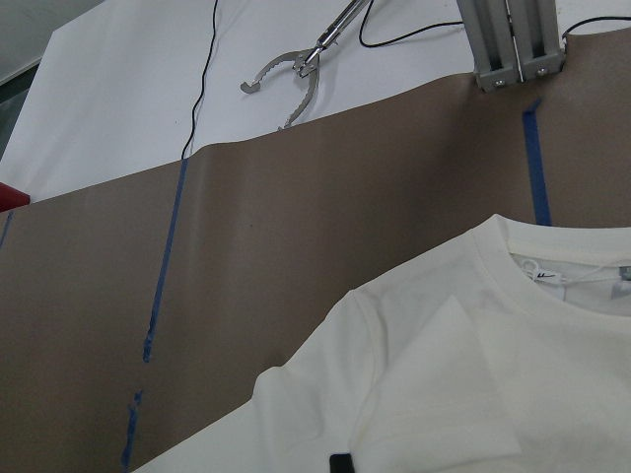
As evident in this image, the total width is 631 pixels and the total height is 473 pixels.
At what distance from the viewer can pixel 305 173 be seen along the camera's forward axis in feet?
1.571

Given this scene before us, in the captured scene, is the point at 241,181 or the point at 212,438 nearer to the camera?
the point at 212,438

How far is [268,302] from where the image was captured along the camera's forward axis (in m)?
0.438

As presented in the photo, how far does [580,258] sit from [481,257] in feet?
0.218

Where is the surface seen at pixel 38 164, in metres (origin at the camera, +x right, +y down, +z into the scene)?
(-0.628, -0.161, 1.029)

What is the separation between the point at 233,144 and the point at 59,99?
2.624 feet

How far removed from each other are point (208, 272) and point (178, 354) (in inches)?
3.50

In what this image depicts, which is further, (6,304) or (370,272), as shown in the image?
(6,304)

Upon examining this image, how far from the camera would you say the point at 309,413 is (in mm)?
375

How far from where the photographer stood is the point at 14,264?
0.701 metres

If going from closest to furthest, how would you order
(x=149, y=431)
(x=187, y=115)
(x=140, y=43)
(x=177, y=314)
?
(x=149, y=431) < (x=177, y=314) < (x=187, y=115) < (x=140, y=43)

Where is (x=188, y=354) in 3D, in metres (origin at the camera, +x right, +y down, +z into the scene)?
(-0.129, 0.121, 0.462)

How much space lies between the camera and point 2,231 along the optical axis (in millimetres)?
764

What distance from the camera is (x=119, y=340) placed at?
1.705ft

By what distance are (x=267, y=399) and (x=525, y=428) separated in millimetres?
205

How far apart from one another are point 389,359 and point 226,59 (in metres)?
0.658

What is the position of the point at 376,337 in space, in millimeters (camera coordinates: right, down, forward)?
(48, 84, 371)

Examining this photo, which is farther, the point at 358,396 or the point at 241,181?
the point at 241,181

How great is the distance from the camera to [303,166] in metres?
0.483

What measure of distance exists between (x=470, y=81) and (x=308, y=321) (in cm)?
26.5

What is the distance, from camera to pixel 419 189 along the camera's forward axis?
40.5 cm

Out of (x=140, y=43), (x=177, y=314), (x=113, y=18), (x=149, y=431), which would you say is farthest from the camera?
(x=113, y=18)

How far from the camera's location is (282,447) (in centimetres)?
37.4
